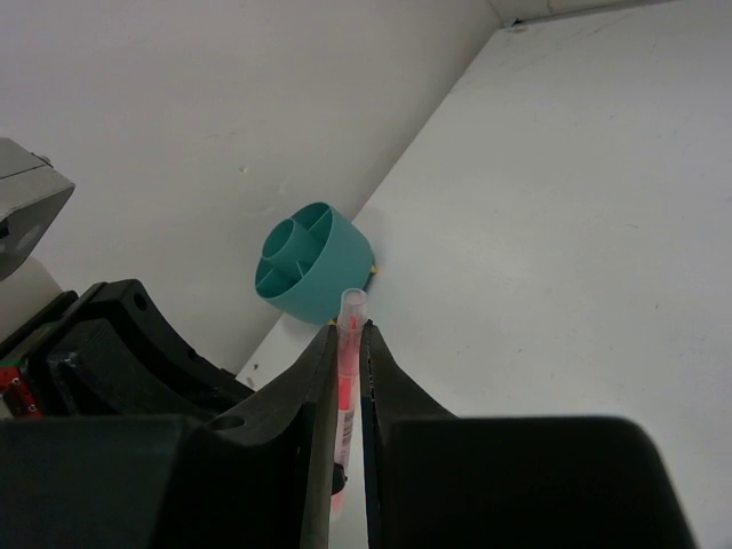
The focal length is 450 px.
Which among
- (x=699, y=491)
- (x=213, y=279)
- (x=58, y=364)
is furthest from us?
(x=213, y=279)

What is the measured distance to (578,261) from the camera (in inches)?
15.91

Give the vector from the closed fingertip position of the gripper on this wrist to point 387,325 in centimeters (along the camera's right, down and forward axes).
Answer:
(2.7, 3.6, 37.9)

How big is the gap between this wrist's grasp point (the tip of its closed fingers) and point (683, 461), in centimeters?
26.0

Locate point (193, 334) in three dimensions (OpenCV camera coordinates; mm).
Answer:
(-267, 87, 691)

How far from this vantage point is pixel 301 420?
0.242ft

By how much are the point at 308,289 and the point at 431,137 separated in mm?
315

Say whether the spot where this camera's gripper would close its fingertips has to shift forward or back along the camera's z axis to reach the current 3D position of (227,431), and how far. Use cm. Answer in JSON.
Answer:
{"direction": "back", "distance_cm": 8.4}

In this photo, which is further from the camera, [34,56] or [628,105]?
[34,56]

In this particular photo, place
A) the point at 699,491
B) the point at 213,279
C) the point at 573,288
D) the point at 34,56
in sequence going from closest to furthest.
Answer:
the point at 699,491, the point at 573,288, the point at 34,56, the point at 213,279

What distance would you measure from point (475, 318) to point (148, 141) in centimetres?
46.5

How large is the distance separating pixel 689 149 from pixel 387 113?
432mm

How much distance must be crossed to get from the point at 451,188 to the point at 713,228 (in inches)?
11.69

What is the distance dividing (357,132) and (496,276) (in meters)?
0.36

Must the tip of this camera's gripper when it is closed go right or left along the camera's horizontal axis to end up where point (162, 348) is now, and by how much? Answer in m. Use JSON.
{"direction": "left", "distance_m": 0.075}

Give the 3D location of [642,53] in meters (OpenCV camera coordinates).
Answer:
(0.296, -0.242, 0.482)

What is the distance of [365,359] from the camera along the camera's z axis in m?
0.11

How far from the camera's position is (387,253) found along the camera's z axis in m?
0.60

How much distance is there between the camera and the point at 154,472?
31mm

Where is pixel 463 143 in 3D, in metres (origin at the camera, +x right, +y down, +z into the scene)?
(0.130, -0.182, 0.612)

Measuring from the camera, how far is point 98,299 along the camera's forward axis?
170mm

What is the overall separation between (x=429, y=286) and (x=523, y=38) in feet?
1.36

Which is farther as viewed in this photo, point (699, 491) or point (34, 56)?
point (34, 56)

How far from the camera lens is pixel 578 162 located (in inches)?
18.15

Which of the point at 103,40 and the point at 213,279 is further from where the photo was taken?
the point at 213,279

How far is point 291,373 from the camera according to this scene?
0.10m

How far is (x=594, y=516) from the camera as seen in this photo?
2.9 cm
